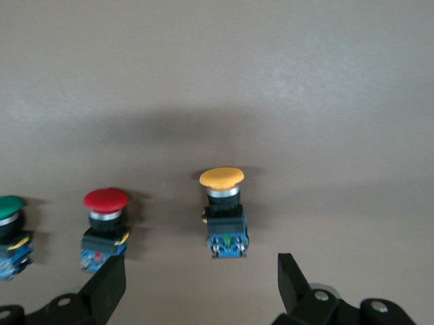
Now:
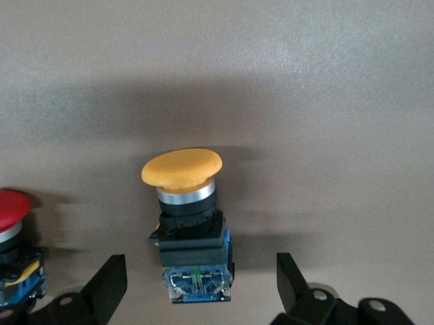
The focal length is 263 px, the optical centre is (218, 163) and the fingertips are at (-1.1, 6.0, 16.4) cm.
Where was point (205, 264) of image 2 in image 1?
[233, 232]
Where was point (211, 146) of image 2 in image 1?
[237, 166]
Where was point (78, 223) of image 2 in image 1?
[152, 211]
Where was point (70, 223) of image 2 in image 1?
[148, 210]
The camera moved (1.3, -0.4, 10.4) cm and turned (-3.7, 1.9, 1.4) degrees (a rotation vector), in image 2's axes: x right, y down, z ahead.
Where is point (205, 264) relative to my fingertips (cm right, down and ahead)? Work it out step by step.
In image 1: (233, 232)
Lens distortion: small
With the camera's turn undone = (233, 232) rotated by (3.7, -1.9, -1.4) degrees = (226, 214)
Parallax in y = 214 − 264 = -50 px
Pixels from centre = 214 − 163 = 51 px
Depth = (focal length × move down − pixels from centre × move ahead) / parallax = (263 × (-0.4) − 51 × 10.4) / (-50) = (-105.2 − 530.4) / (-50) = -635.6 / (-50) = 12.7 cm
Right of the camera = (x − centre x) × depth / focal length = (205 − 218) × 12.7 / 263 = -0.6 cm
Down from the camera = (y − centre y) × depth / focal length = (264 − 163) × 12.7 / 263 = 4.9 cm
From the fingertips = (right, down, depth) − fingertips = (-0.6, 4.9, 12.7) − (-1.1, 6.0, 16.4) = (0.5, -1.1, -3.7) cm
Between the fingers? maybe
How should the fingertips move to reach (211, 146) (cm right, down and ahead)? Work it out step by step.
In image 1: (237, 166)
Lens distortion: small
With the camera's turn undone = (237, 166) rotated by (3.7, -1.9, -1.4) degrees = (228, 149)
Parallax in x = 228 − 211 = 17 px
Pixels from centre = 228 − 218 = 10 px
Depth = (focal length × move right − pixels from centre × move ahead) / parallax = (263 × 1.3 − 10 × 10.4) / 17 = (341.9 − 104) / 17 = 237.9 / 17 = 14.0 cm
Right of the camera = (x − centre x) × depth / focal length = (211 − 218) × 14.0 / 263 = -0.4 cm
Down from the camera = (y − centre y) × depth / focal length = (146 − 163) × 14.0 / 263 = -0.9 cm
From the fingertips = (right, down, depth) − fingertips = (-0.4, -0.9, 14.0) − (-1.1, 6.0, 16.4) = (0.7, -6.9, -2.4) cm
Between the fingers? no
